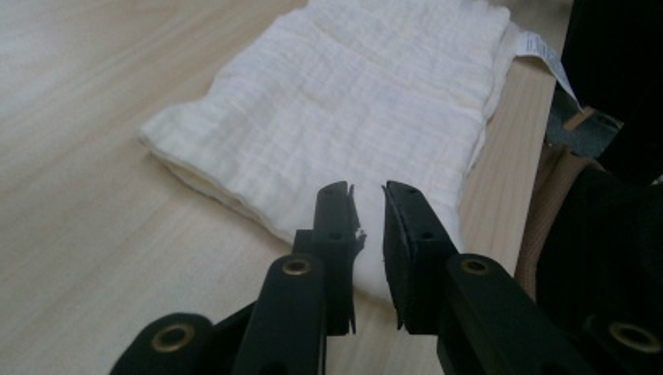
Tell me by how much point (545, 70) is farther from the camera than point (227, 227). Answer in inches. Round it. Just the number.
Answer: 5
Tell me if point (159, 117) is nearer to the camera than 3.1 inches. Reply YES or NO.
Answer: NO.
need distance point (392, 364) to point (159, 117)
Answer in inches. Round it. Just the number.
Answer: 6
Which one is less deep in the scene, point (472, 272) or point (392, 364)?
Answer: point (472, 272)
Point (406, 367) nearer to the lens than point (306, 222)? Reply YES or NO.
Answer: YES.
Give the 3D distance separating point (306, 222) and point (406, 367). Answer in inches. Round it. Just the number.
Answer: 3
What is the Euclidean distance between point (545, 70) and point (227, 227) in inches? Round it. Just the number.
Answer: 11
